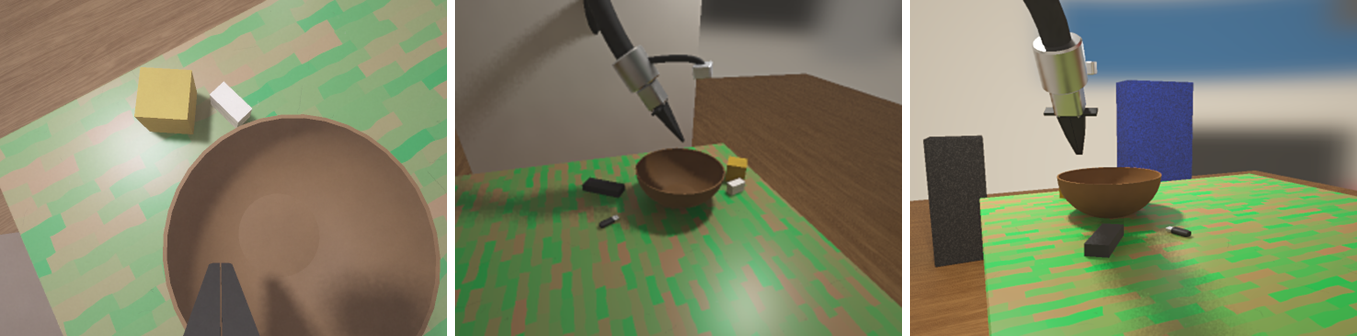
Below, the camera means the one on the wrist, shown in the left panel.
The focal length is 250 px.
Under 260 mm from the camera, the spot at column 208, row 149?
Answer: Yes.
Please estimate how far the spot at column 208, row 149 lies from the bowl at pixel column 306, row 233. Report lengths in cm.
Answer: 14 cm.
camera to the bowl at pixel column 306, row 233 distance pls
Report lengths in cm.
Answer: 25 cm.
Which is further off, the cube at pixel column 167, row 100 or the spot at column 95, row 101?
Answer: The spot at column 95, row 101.
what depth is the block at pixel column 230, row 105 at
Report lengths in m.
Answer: 0.25 m.
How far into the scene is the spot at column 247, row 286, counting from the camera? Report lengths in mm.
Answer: 237 mm.
